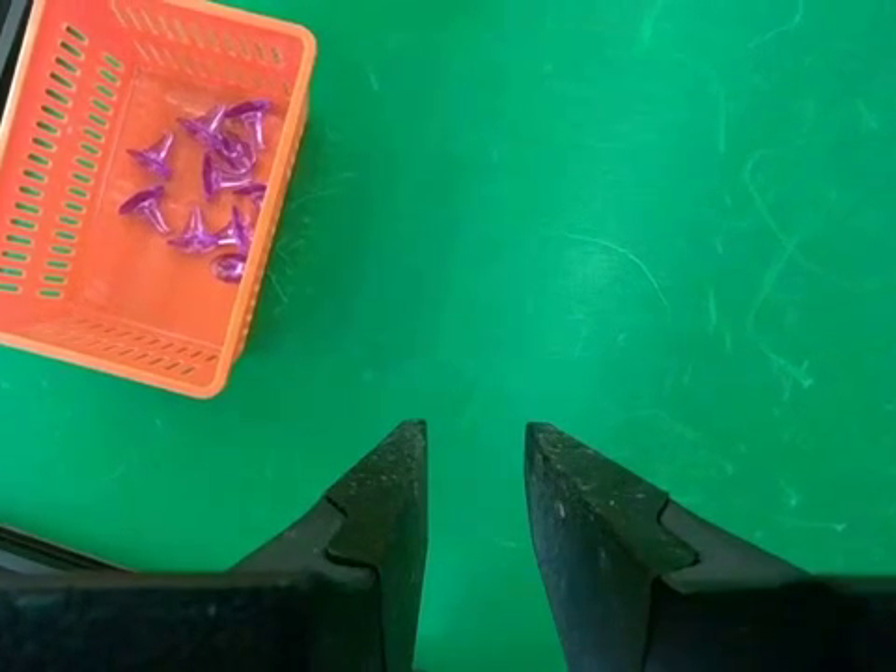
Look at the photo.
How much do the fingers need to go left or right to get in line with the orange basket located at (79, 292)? left: 17.7 cm
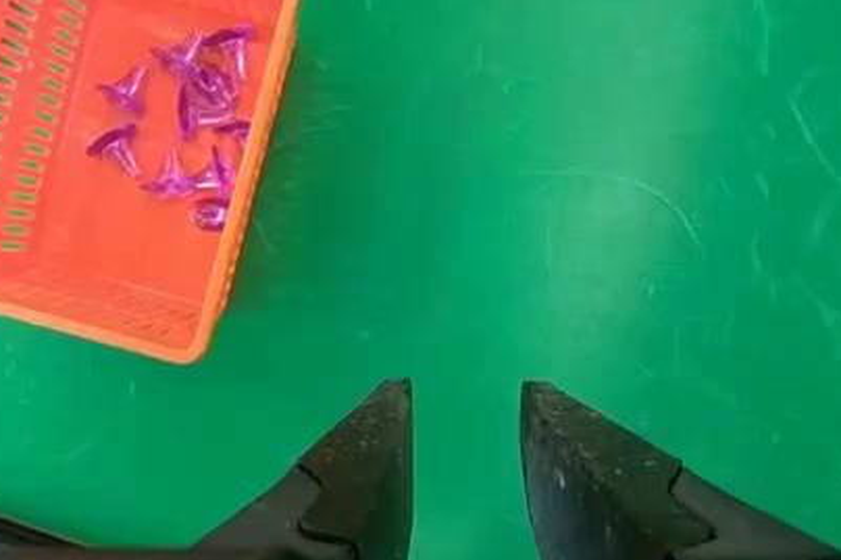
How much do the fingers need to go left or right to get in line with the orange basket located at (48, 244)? left: 16.6 cm
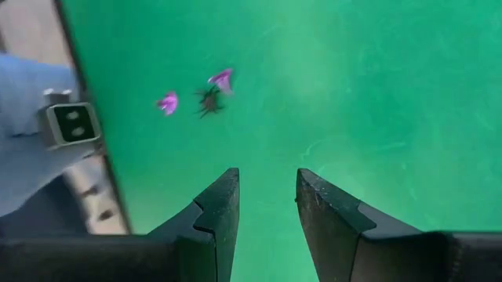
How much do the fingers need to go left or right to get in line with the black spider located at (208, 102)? left: 5.0 cm
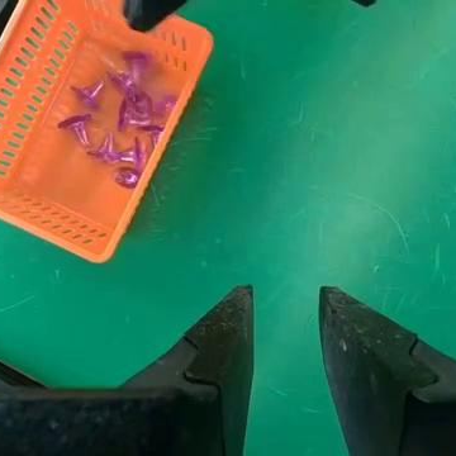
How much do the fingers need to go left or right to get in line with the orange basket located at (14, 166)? left: 17.5 cm
